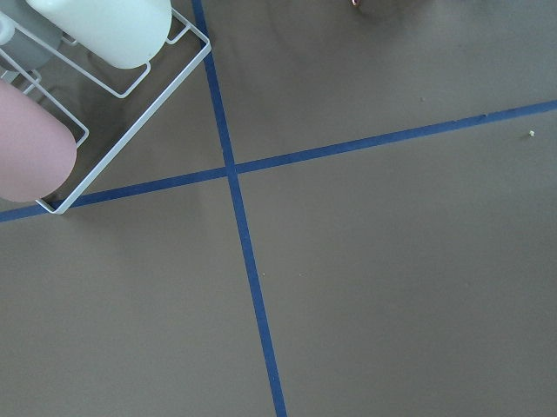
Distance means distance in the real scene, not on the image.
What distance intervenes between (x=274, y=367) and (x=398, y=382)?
0.122 m

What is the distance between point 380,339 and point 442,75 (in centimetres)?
27.9

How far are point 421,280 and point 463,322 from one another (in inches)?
2.31

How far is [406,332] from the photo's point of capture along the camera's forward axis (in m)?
0.400

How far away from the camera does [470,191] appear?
1.354 feet

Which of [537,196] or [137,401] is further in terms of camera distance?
[537,196]

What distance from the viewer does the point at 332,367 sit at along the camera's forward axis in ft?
1.298

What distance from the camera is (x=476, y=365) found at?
399 mm

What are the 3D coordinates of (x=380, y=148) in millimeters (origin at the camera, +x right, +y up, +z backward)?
(104, 64, -414)

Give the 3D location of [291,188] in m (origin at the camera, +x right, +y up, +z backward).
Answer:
(0.013, 0.023, -0.409)

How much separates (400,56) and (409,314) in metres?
0.265

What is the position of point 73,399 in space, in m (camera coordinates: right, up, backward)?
(-0.197, -0.181, -0.387)

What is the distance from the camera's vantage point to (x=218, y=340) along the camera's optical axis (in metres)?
0.395

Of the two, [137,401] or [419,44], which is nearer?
[137,401]

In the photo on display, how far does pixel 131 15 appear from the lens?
287mm

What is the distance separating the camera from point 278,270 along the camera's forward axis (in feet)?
1.319

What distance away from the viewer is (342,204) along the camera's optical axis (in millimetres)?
409

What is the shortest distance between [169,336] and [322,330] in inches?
5.89

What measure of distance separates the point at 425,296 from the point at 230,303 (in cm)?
19.4

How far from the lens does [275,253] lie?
15.88 inches
